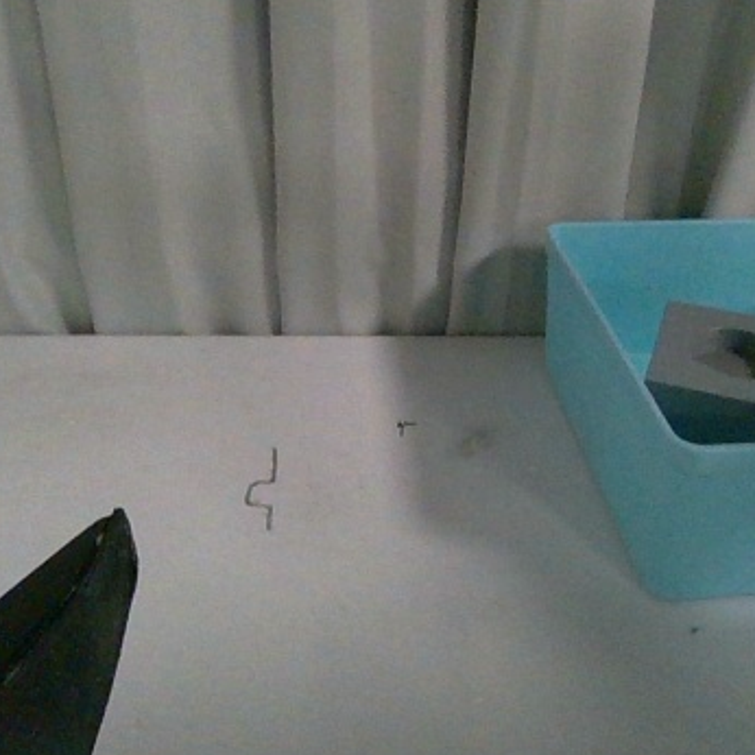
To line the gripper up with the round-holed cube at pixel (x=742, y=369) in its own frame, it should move 18.4 centimeters right and 18.1 centimeters down.
